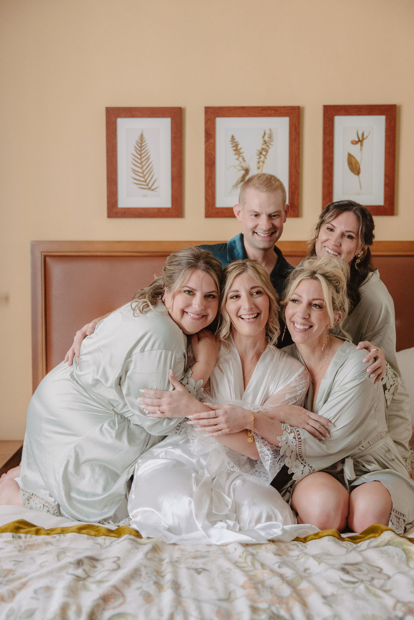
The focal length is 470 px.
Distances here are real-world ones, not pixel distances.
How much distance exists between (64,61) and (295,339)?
2145 mm

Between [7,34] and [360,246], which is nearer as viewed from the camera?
[360,246]

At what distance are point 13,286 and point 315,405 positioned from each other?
1.95 metres

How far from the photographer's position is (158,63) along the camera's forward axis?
2.71 meters

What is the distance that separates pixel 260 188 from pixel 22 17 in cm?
181

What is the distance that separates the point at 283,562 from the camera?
128cm

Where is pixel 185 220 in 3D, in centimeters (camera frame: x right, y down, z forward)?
(-13, -53, 279)

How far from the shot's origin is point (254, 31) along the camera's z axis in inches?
106

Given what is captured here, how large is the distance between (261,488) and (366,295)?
964 mm

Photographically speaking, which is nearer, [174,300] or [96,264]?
[174,300]

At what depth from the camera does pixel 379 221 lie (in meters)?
2.81

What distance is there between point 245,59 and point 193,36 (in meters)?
0.32

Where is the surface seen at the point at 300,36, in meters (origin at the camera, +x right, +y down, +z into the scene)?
(0.53, -1.56, 2.69)

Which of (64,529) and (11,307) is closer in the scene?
(64,529)

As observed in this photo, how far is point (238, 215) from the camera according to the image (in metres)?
2.36

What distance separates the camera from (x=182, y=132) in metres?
2.74

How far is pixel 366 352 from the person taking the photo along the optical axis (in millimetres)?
1780

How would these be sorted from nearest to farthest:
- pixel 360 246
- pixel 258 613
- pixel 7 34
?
pixel 258 613 < pixel 360 246 < pixel 7 34

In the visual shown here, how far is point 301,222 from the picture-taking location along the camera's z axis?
2.81 meters

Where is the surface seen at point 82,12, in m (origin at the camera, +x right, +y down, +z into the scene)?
(-0.71, -1.70, 2.70)

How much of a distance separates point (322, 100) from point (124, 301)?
164 centimetres

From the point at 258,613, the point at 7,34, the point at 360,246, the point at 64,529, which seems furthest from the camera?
the point at 7,34

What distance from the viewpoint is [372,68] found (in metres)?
2.71
